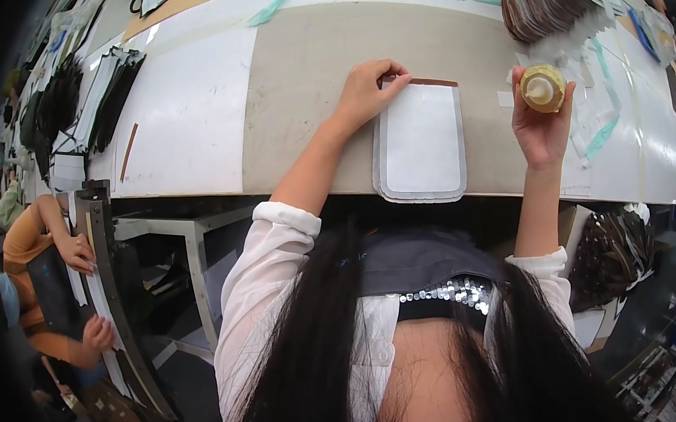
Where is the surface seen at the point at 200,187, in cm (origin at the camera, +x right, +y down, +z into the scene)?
(-26.2, -4.3, 42.8)

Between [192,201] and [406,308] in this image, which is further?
[192,201]

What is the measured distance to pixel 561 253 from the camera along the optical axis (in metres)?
0.284

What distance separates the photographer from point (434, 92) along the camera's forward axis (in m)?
0.339

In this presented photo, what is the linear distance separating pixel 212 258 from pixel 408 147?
22.10 inches

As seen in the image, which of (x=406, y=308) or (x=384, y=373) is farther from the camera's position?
(x=406, y=308)

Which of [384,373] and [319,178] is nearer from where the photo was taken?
[384,373]

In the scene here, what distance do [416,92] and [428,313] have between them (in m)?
0.310

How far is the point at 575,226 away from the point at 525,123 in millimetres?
345

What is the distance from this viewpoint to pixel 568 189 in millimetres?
355

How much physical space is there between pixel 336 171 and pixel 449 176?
0.572ft

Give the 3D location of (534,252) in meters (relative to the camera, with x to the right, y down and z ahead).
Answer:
(0.307, 0.069, 0.309)

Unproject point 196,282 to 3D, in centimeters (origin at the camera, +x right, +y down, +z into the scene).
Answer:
(-37.3, 18.3, 56.8)

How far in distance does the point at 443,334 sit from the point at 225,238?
62.3 cm

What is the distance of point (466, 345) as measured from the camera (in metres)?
0.188

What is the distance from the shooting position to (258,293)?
26.5cm

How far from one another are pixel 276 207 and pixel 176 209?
3.117 ft

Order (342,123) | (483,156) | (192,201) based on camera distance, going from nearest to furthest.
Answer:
1. (342,123)
2. (483,156)
3. (192,201)

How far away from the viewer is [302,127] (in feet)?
1.298

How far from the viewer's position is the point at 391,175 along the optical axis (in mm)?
365

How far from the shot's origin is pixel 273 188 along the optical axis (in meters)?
0.404

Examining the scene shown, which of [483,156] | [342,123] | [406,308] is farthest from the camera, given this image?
[483,156]

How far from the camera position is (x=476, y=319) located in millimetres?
209
